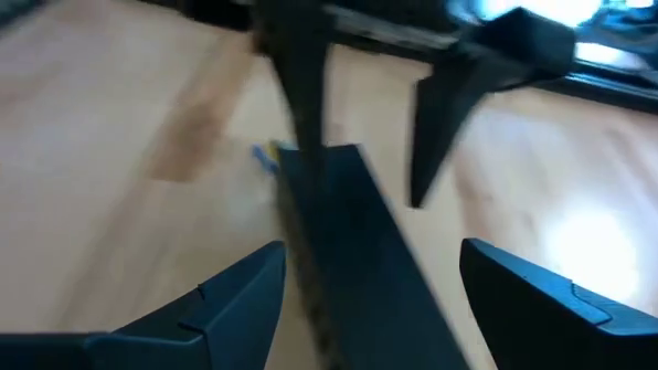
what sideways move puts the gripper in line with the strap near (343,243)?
left by 0.6 inches

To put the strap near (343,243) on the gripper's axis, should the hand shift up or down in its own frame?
down

